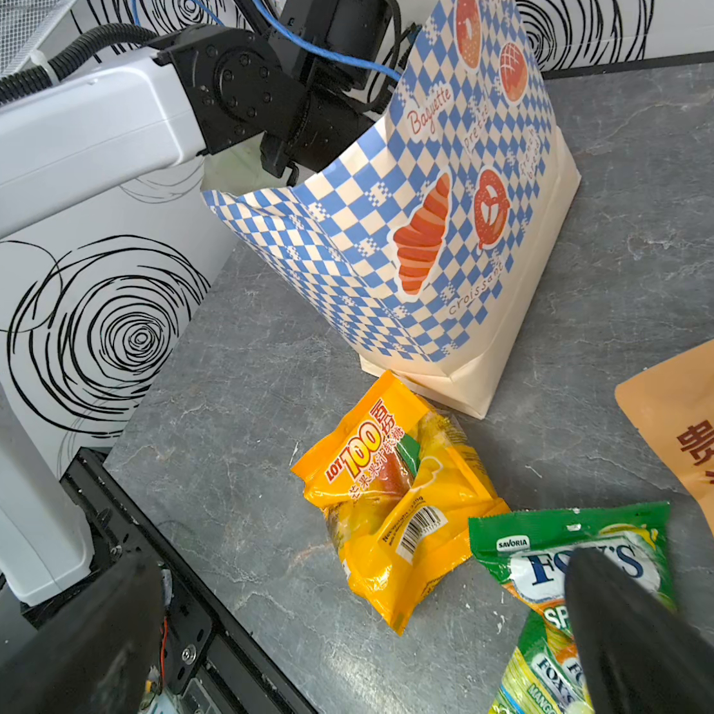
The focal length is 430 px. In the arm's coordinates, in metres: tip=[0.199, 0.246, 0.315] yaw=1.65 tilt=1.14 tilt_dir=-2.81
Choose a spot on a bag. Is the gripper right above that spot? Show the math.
Bag: pixel (412, 240)
Where the gripper would land: (542, 618)
Error right in the image ≈ -0.013 m
Error up in the image ≈ 0.184 m
Image right, in the arm's axes = (cos(yaw), sin(yaw)) = (cos(1.65), sin(1.65)) = (-0.079, 0.997)
Image up, in the arm's axes = (-sin(yaw), cos(yaw)) = (-0.997, -0.079)
Move = error right × image right + error up × image up = -0.013 × (-0.079, 0.997) + 0.184 × (-0.997, -0.079) = (-0.182, -0.027) m
Target = tip + move = (0.199, 0.246) + (-0.182, -0.027) = (0.017, 0.219) m
Length of the move = √((-0.182)² + (-0.027)²) = 0.184 m
Lined up (within 0.02 m)? 0.184 ≥ 0.02, so no
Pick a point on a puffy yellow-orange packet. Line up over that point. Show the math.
Puffy yellow-orange packet: pixel (395, 476)
Where the gripper would land: (542, 618)
Error right in the image ≈ -0.096 m
Error up in the image ≈ 0.096 m
Image right, in the arm's axes = (cos(yaw), sin(yaw)) = (cos(1.65), sin(1.65)) = (-0.079, 0.997)
Image up, in the arm's axes = (-sin(yaw), cos(yaw)) = (-0.997, -0.079)
Move = error right × image right + error up × image up = -0.096 × (-0.079, 0.997) + 0.096 × (-0.997, -0.079) = (-0.088, -0.103) m
Target = tip + move = (0.199, 0.246) + (-0.088, -0.103) = (0.111, 0.143) m
Length of the move = √((-0.088)² + (-0.103)²) = 0.135 m
Lined up before the move (within 0.02 m)? 0.135 ≥ 0.02, so no
